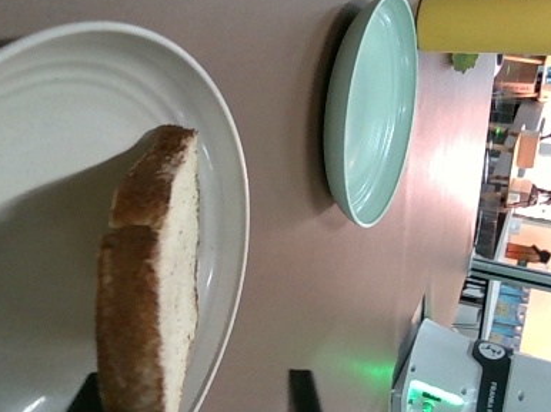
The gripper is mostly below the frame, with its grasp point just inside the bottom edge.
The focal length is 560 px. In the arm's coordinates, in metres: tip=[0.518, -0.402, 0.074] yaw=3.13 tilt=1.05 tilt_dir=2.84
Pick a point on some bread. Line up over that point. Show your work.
Bread: pixel (152, 298)
Spot straight below the gripper: (38, 330)
Gap right in the picture ≈ -0.026 m, ignoring height (the point only appears right of the landing spot because of the viewpoint)
Gap up in the picture ≈ 0.049 m
Picture right, in the arm's axes = (cos(yaw), sin(yaw)) = (cos(3.13), sin(3.13)) = (-1.000, 0.012)
Picture up, in the arm's axes = (-sin(yaw), cos(yaw)) = (-0.012, -1.000)
Move = gap right · picture right + gap up · picture up = -0.026 · (-1.000, 0.012) + 0.049 · (-0.012, -1.000) = (0.025, -0.049) m
New position = tip + move = (0.518, -0.402) + (0.025, -0.049) = (0.543, -0.451) m
Length of the move = √(0.025² + (-0.049)²) = 0.055 m
Already lined up (within 0.02 m)? 0.055 ≥ 0.02, so no
